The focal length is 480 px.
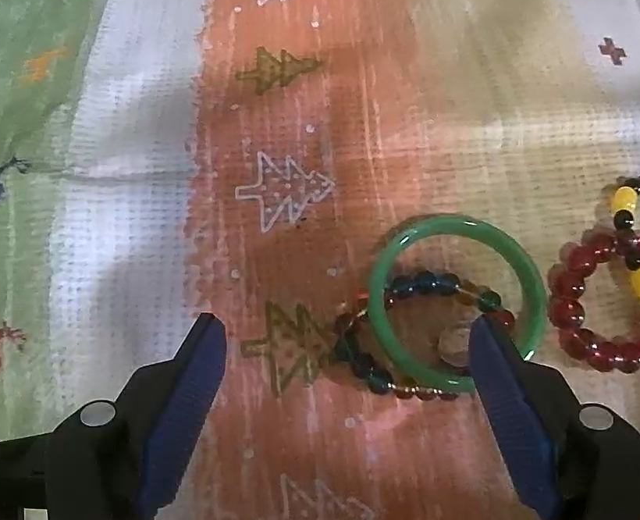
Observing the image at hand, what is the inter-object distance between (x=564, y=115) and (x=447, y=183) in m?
0.073

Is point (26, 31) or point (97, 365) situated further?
point (26, 31)

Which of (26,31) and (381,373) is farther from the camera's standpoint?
(26,31)

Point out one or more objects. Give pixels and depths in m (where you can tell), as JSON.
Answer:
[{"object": "dark multicolour bead bracelet", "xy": [378, 360]}, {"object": "red bead bracelet", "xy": [610, 305]}, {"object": "green bangle", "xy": [447, 305]}, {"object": "striped cloth", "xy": [151, 64], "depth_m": 0.223}]

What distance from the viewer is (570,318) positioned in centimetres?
17.8

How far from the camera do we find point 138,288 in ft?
0.617

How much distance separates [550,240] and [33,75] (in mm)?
283

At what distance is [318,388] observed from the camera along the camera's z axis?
17.7 centimetres

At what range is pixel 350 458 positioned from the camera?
0.550 ft

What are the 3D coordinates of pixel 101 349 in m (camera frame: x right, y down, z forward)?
(-0.089, 0.038, 0.179)

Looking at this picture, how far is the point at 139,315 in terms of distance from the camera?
18.4cm

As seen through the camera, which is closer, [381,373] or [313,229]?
[381,373]

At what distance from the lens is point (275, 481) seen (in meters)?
0.163

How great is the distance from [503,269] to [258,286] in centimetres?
10.0

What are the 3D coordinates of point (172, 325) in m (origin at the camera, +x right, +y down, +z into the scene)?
(-0.058, 0.027, 0.183)

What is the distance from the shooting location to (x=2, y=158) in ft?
0.674

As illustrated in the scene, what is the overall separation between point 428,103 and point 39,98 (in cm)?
20.5

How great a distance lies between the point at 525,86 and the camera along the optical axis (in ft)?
0.694
